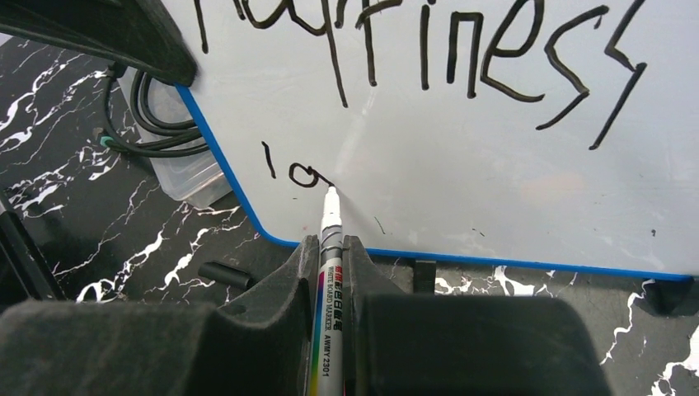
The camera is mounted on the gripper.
### In the actual world, pixel <259, 60> is how far from pixel <562, 147>, in inches?
5.2

### In the actual world, pixel <372, 24> is how far from pixel <479, 178>, in inches?
3.5

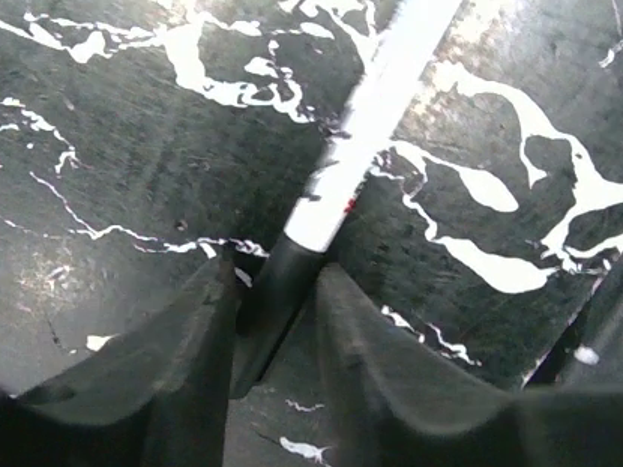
### In the actual world, pixel <266, 69> is how far from pixel <149, 183>, in inches?
1.5

### In the actual world, pixel <341, 84> is how far from pixel <431, 395>, in inches?
3.2

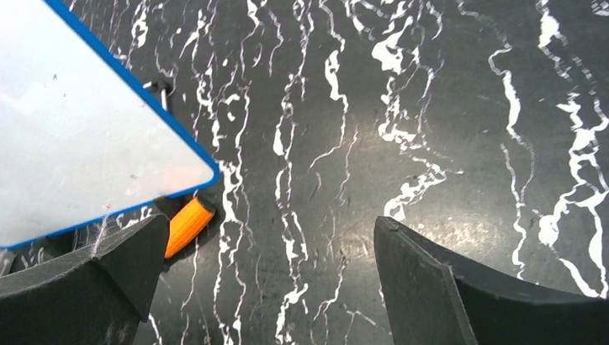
### In the actual world, pixel <271, 338> is how far from pixel <178, 189>, in inches?
6.1

### In the actual world, pixel <4, 273> is how far from pixel <35, 272>, in inches?
17.1

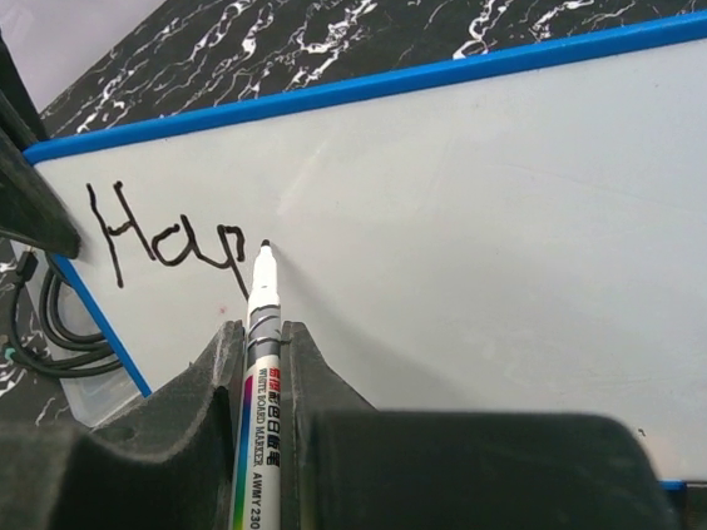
### In the actual world, pixel <352, 73> is how far from pixel <156, 95>, in inches?
8.2

### In the actual world, pixel <351, 318> is how far from pixel <112, 400>, in inches?
8.0

